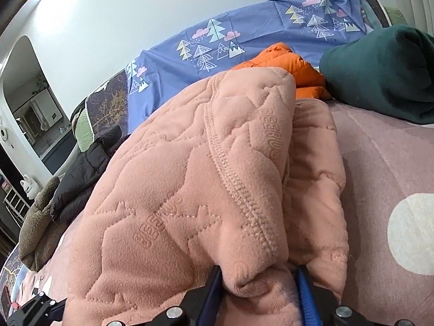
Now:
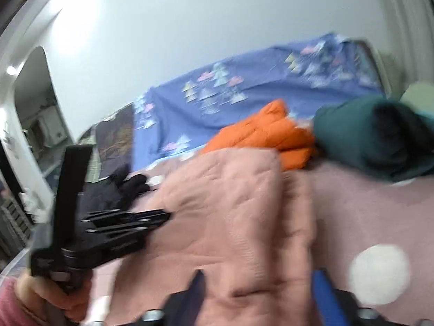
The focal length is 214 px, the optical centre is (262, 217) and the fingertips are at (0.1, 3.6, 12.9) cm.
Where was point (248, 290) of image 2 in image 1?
[256, 268]
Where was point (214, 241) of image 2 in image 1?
[203, 190]
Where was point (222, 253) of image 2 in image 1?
[216, 209]
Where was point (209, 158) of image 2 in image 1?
[199, 84]
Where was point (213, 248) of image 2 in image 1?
[202, 201]
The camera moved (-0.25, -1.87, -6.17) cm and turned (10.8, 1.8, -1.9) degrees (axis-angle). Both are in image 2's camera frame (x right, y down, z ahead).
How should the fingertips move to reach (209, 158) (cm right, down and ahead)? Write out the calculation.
In image 1: (199, 84)
Lens distortion: too large to triangulate
Depth ≈ 28.8 cm
Right of the camera ≈ -7.4 cm
Down from the camera ≈ -8.4 cm
Offset = (right, down, depth) − fingertips = (-7.4, -8.4, 28.8) − (0.1, 3.6, 12.9) = (-7.5, -12.0, 15.9) cm
Between the fingers? no
